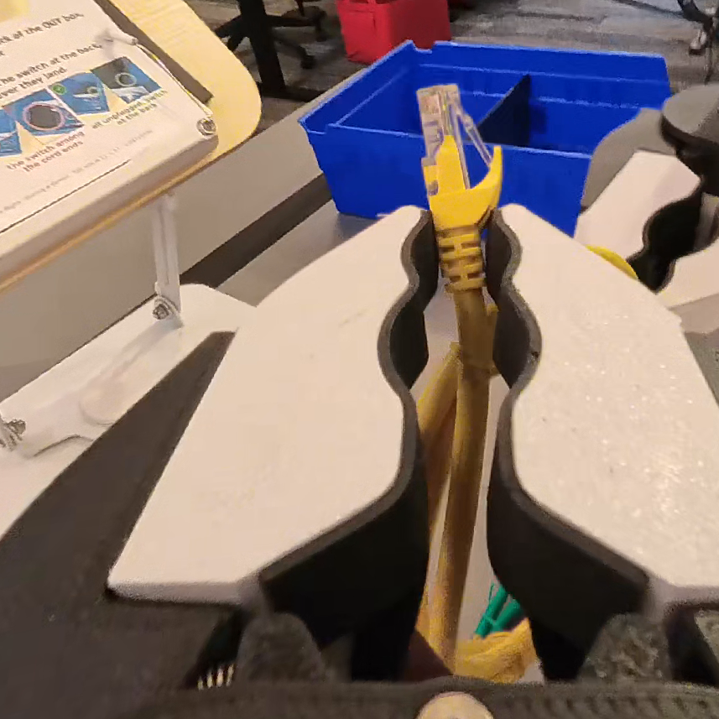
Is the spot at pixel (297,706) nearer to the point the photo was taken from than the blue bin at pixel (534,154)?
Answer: Yes
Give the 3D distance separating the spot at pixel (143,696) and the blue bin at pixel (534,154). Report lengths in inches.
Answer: 19.0 in
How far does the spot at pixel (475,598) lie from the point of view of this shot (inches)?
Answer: 14.3 in
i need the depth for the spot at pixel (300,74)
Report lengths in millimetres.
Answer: 2914 mm
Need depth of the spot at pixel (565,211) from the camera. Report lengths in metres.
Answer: 0.512 m
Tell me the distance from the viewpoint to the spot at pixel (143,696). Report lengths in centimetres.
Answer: 6.2 cm
